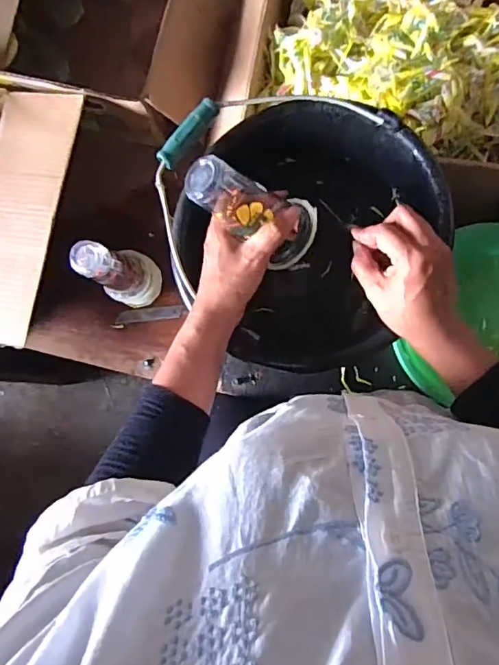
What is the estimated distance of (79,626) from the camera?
0.222m

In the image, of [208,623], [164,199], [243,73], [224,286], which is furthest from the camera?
[243,73]

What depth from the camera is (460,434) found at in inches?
10.82

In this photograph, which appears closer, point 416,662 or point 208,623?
point 416,662

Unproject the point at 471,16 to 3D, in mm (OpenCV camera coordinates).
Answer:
(255, -364, 574)

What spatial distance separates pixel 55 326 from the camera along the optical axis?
726mm

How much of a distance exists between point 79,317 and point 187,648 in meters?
0.599

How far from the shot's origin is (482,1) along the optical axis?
0.602 meters

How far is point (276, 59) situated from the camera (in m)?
0.632

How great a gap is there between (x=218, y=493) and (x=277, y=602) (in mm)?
66

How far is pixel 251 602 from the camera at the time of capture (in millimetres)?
207

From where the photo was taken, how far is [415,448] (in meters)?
0.269

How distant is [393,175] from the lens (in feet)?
1.822

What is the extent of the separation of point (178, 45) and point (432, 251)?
44.7 cm

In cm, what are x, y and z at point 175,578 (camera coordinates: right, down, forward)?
(-3.4, 11.2, 22.6)

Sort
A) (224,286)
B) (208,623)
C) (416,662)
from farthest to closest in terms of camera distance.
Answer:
(224,286)
(208,623)
(416,662)

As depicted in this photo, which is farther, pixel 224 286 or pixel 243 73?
pixel 243 73

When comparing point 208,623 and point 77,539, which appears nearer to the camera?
point 208,623

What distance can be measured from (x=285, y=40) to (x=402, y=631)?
0.631 m

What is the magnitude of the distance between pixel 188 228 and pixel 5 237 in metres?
0.289

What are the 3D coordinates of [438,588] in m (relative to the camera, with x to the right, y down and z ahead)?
(0.078, 0.106, 0.206)

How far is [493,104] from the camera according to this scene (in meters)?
0.581

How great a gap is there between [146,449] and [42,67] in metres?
0.659
